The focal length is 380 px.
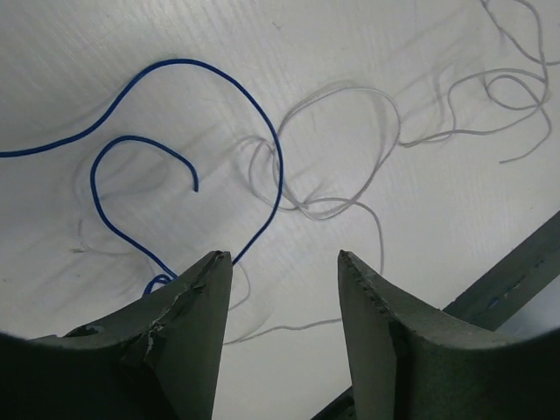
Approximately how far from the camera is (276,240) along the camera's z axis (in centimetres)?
22.0

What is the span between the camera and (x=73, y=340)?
6.3cm

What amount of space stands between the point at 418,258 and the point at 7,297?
0.861 ft

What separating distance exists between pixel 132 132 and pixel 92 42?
36mm

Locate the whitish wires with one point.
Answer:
[357, 88]

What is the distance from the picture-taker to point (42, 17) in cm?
12.7

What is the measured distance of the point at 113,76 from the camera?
0.145m

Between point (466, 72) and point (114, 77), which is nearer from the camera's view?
point (114, 77)

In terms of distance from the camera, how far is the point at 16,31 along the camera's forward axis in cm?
12.6

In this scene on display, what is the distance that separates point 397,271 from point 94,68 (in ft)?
0.789

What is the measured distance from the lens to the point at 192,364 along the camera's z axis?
9.2 cm

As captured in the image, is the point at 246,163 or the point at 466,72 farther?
the point at 466,72

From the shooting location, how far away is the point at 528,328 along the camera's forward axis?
1.647 ft

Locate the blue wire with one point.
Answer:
(175, 61)

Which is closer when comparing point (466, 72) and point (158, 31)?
point (158, 31)

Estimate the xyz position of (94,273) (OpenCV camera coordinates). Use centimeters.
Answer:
(-8.7, 3.0, 17.9)

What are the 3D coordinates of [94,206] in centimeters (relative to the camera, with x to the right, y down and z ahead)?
(-8.0, -0.2, 16.5)

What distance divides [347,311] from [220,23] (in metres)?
0.121

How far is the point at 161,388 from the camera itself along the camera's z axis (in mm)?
70
